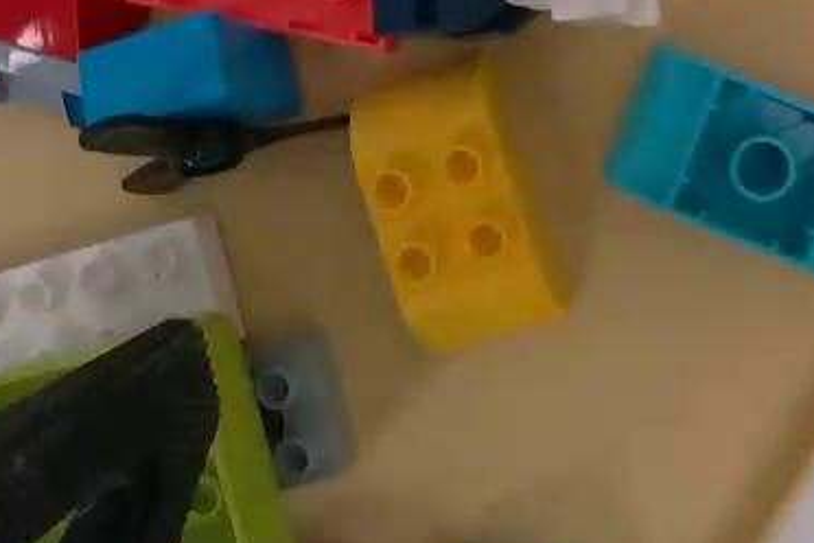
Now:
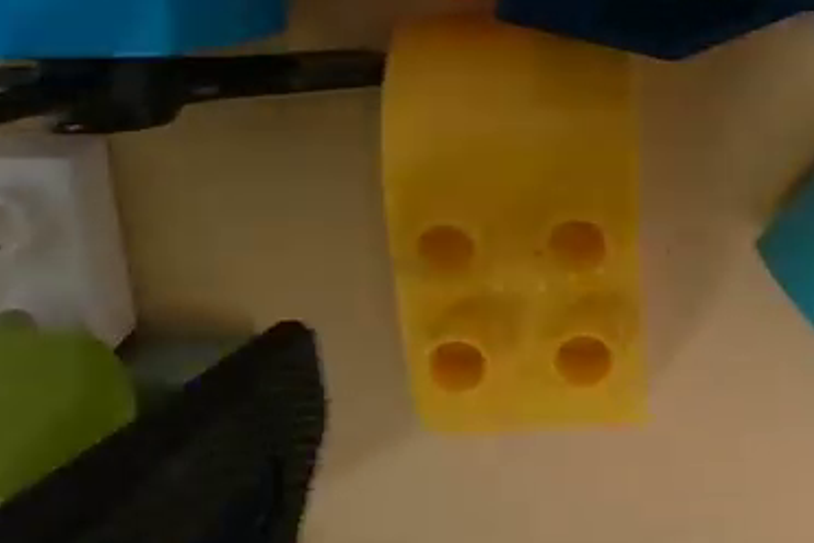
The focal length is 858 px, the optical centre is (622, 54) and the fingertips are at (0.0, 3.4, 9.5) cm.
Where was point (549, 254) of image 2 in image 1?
[449, 179]
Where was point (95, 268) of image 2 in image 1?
[213, 280]
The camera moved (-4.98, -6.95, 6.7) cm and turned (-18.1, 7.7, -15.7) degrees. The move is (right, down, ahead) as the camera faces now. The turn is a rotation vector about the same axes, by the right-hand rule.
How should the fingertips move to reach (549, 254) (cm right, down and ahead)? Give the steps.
Same point in image 1: (449, 179)
Lens distortion: small
Corrected for the turn = (449, 179) rotated by (18.1, -7.7, 15.7) degrees = (331, -163)
Shift in y = -163 - 254 = -417 px
Pixels from centre = -163 - 54 = -217 px
Depth = (focal length * move down - pixels from centre * move ahead) / shift = (858 * (-6.95) - (-217) * 6.7) / (-417) = (-5963.1 - (-1453.9)) / (-417) = -4509.2 / (-417) = 10.8 cm
Right of the camera = (x - centre x) * depth / focal length = (549 - 622) * 10.8 / 858 = -0.9 cm
Down from the camera = (y - centre y) * depth / focal length = (254 - 54) * 10.8 / 858 = 2.5 cm
Offset = (right, down, depth) - fingertips = (-0.9, 2.5, 10.8) - (0.0, 3.4, 9.5) = (-0.9, -0.9, 1.3) cm
Would the fingertips close on that exact spot? no
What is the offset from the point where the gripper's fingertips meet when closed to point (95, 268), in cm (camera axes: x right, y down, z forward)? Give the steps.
Same point in image 1: (213, 280)
Lens distortion: small
Corrected for the turn = (213, 280) rotated by (18.1, -7.7, 15.7) degrees = (55, -129)
Shift in y = -129 - 268 = -397 px
Pixels from centre = -129 - 54 = -183 px
Depth = (focal length * move down - pixels from centre * move ahead) / shift = (858 * (-6.95) - (-183) * 6.7) / (-397) = (-5963.1 - (-1226.1)) / (-397) = -4737 / (-397) = 11.9 cm
Right of the camera = (x - centre x) * depth / focal length = (95 - 622) * 11.9 / 858 = -7.3 cm
Down from the camera = (y - centre y) * depth / focal length = (268 - 54) * 11.9 / 858 = 3.0 cm
Offset = (right, down, depth) - fingertips = (-7.3, 3.0, 11.9) - (0.0, 3.4, 9.5) = (-7.3, -0.4, 2.4) cm
Would the fingertips close on that exact spot? no
